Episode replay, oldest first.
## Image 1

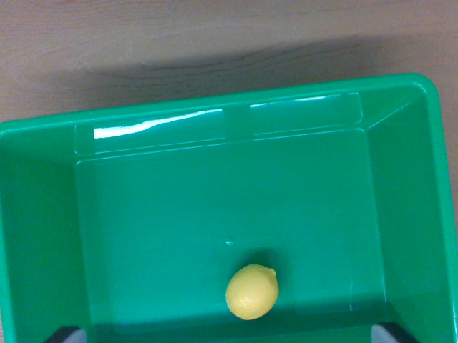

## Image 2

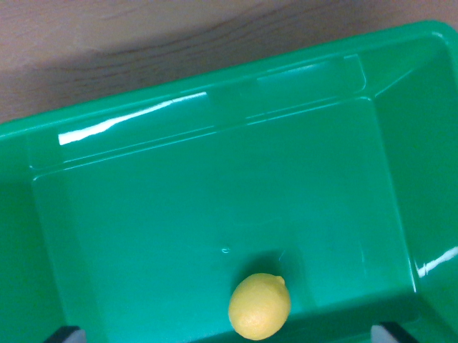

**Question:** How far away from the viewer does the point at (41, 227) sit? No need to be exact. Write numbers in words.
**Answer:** forty-four centimetres

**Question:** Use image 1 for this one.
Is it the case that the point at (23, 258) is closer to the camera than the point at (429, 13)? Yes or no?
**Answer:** yes

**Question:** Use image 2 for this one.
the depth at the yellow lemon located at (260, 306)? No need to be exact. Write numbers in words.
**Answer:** thirty-eight centimetres

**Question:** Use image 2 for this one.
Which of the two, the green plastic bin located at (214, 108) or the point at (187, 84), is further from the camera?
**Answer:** the green plastic bin located at (214, 108)

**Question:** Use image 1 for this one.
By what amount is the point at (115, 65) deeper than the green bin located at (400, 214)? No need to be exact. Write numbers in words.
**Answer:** seven centimetres

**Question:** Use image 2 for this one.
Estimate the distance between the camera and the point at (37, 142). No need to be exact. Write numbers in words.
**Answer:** thirty-three centimetres

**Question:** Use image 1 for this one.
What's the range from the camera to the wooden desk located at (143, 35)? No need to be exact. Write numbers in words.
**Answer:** fifty-two centimetres

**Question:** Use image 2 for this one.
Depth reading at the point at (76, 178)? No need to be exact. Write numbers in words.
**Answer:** forty-three centimetres

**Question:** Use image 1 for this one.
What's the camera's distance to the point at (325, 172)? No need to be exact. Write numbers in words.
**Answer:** fifty-one centimetres

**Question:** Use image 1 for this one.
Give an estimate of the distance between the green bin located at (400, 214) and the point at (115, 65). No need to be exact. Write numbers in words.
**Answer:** thirty-six centimetres

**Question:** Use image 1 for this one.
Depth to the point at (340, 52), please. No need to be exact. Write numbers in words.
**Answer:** fifty-one centimetres

